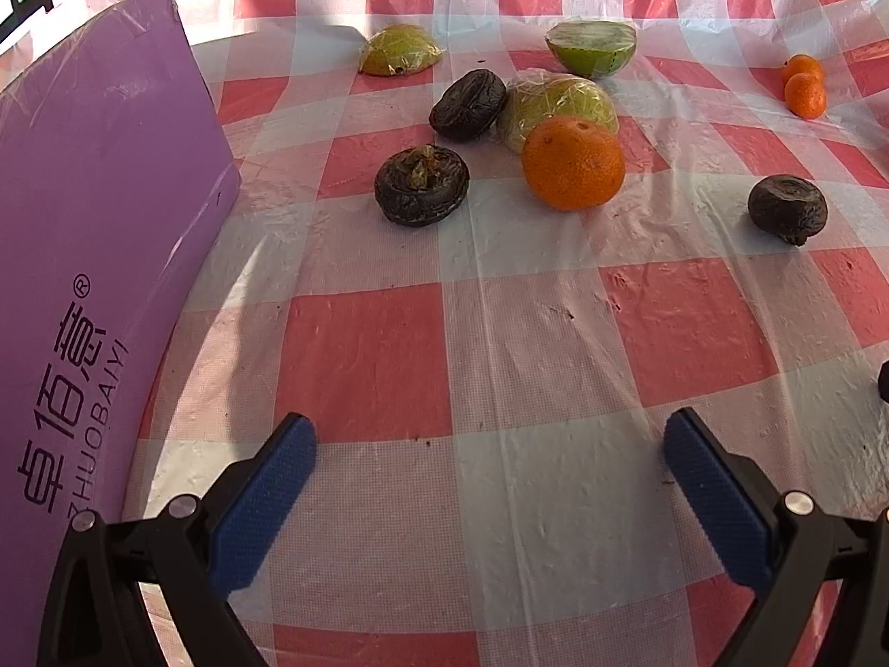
Prompt: If a photographer sorted just the dark round fruit @ [785, 207] and the green fruit @ [593, 50] into near and far layers, would the green fruit @ [593, 50] go in the background or the foreground?
A. the background B. the foreground
Response: A

Prompt: For someone opposite the camera, to bring the dark wrinkled passion fruit @ [423, 182] closer to the green fruit @ [593, 50], should I say move it to your left or right?
A. right B. left
Response: B

Prompt: If the dark wrinkled passion fruit @ [423, 182] got shoved away from the green fruit @ [593, 50], would it move to the right from the camera's view?
A. yes B. no
Response: B

Prompt: If a flash went off at the camera, which object would its light reach first, the green fruit @ [593, 50] or the dark round fruit @ [785, 207]?
A. the green fruit B. the dark round fruit
Response: B

Prompt: With y measured upward from the image's bottom edge, which of the dark wrinkled passion fruit @ [423, 182] or the green fruit @ [593, 50] comes first when sorting by y ascending?
A. the dark wrinkled passion fruit B. the green fruit
Response: A

Prompt: If you pan a magnifier downward starting at the photo's top edge, which of the dark round fruit @ [785, 207] or the green fruit @ [593, 50] does it pass over first?
A. the green fruit B. the dark round fruit
Response: A

